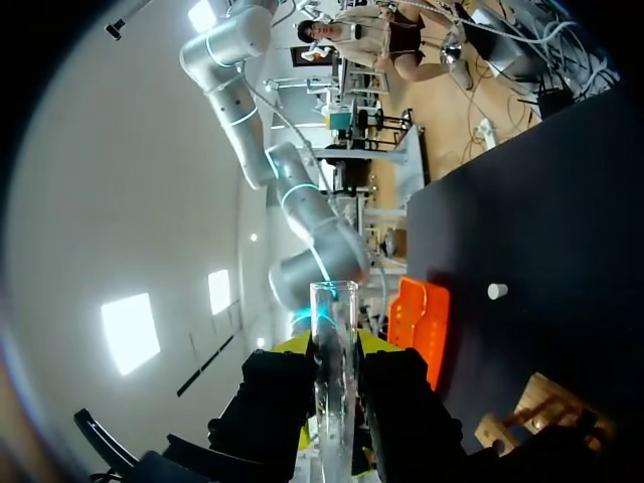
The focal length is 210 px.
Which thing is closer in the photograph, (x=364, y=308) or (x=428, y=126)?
(x=428, y=126)

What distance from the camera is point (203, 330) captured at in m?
2.340

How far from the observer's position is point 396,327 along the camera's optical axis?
511 mm

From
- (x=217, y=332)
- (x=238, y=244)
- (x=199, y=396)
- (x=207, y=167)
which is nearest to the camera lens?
(x=199, y=396)

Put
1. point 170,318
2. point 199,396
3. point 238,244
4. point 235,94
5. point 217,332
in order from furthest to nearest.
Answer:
point 238,244
point 217,332
point 199,396
point 170,318
point 235,94

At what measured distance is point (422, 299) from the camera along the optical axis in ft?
1.653

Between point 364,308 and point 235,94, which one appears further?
point 364,308

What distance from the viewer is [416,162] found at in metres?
1.920

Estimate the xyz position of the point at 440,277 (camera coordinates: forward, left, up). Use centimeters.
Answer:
(43.3, -24.0, -5.6)

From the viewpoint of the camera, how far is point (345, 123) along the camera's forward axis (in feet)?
7.238

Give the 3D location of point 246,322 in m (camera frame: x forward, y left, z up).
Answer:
(3.653, 1.634, -1.329)

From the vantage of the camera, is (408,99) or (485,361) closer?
(485,361)

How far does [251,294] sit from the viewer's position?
4.064 meters

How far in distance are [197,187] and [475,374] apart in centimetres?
304.3

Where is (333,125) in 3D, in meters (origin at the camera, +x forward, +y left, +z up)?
(2.258, -0.011, 1.531)

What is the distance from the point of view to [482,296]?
11.17 inches

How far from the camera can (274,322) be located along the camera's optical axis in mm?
5034

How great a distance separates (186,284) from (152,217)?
929 millimetres

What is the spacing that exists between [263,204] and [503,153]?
5199 millimetres

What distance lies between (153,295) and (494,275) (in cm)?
233.6

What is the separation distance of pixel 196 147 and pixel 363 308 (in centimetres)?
378.0

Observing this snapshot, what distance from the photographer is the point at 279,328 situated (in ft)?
16.510

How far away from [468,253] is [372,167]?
4111 millimetres
